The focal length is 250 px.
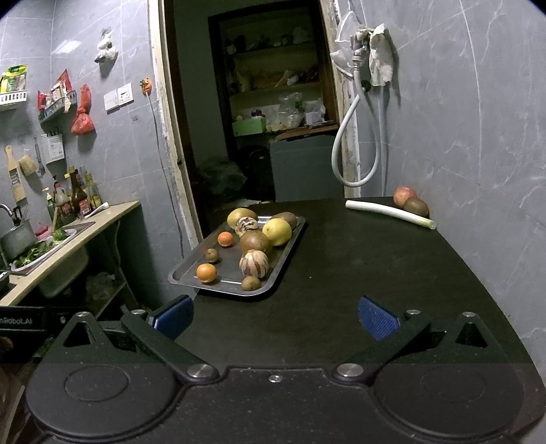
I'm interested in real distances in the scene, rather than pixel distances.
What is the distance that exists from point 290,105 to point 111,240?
5.844 feet

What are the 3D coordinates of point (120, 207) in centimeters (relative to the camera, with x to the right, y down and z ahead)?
(-74.7, -13.0, 106.1)

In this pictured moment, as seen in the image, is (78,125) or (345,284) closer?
(345,284)

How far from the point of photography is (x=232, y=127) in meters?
2.09

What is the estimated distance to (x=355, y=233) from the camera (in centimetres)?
54.7

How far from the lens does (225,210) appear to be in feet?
6.47

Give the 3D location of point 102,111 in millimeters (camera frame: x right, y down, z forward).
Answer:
(-852, -599, 927)

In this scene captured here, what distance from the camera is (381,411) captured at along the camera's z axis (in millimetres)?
40

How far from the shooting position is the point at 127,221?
3.830 feet

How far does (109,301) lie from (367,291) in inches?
47.23

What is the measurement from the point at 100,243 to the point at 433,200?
1396 millimetres

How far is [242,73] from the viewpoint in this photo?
1.95 metres

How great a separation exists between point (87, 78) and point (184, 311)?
143.4 centimetres

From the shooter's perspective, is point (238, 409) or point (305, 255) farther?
point (305, 255)

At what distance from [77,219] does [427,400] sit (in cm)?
146.5

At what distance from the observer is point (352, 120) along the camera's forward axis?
88.2 cm

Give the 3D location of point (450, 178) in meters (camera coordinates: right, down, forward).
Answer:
(0.352, -0.113, 0.421)

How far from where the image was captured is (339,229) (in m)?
0.57

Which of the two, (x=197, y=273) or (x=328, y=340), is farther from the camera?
(x=197, y=273)

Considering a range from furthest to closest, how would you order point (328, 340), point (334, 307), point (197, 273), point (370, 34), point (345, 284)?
point (370, 34) > point (197, 273) > point (345, 284) > point (334, 307) > point (328, 340)

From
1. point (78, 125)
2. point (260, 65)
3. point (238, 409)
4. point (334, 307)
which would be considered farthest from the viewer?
point (260, 65)

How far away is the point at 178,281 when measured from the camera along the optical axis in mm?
430

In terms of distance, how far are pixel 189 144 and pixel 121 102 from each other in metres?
0.41
